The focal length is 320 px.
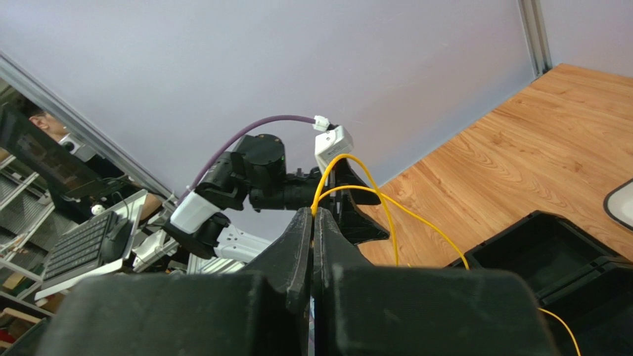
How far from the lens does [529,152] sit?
704mm

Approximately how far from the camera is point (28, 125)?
0.580m

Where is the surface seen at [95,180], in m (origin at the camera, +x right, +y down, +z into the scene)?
(-0.444, 0.008, 0.646)

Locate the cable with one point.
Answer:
(376,191)

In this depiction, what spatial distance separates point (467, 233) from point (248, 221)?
0.595m

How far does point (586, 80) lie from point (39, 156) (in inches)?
48.38

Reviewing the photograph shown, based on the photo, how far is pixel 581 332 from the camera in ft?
1.473

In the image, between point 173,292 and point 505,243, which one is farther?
point 505,243

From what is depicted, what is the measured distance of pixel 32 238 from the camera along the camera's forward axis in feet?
11.878

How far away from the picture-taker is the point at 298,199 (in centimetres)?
46.2

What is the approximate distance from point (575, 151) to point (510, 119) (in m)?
0.188

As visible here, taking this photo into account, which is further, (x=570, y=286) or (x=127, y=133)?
(x=127, y=133)

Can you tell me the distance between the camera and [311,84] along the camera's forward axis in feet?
2.576

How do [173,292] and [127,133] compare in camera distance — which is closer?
[173,292]

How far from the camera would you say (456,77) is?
2.785 ft

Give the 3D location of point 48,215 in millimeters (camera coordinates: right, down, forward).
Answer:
(-3214, 468, 3836)

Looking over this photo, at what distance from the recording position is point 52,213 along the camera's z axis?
393.2 centimetres

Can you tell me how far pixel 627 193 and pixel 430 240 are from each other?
0.336 metres
